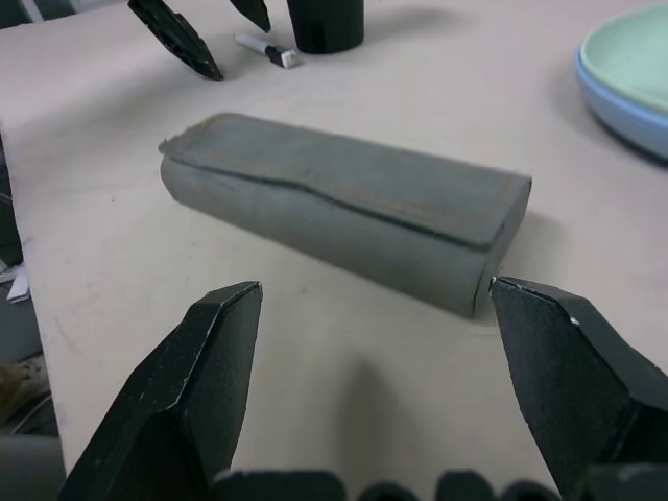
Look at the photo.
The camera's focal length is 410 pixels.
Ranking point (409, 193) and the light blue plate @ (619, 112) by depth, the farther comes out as the light blue plate @ (619, 112).
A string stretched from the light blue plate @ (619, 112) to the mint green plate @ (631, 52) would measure 9 cm.
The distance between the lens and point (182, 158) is 18 cm.
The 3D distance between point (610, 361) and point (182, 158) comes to 17 cm.
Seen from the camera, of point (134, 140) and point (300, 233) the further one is point (134, 140).
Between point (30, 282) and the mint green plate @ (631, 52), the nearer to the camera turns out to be point (30, 282).
